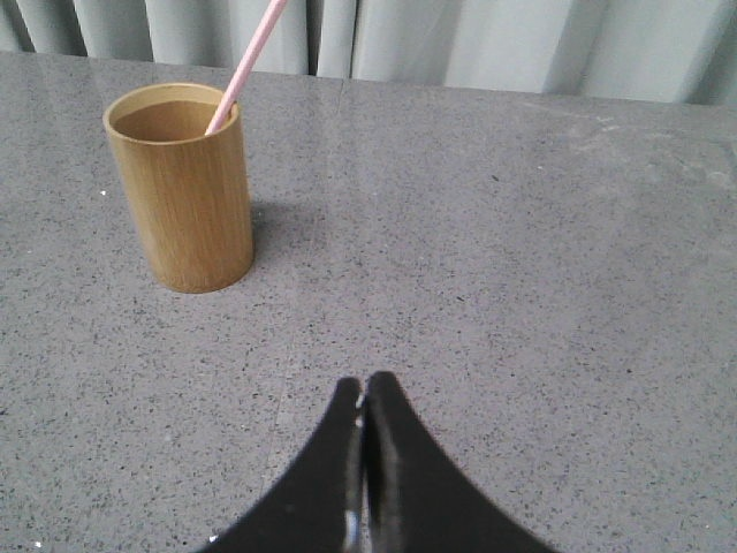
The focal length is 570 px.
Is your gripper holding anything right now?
No, there is nothing held in the gripper.

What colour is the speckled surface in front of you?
The speckled surface is grey.

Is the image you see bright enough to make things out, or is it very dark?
Bright enough

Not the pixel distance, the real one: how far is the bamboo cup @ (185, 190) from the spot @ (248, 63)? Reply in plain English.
The spot @ (248, 63) lies at a distance from the bamboo cup @ (185, 190) of about 8.8cm.

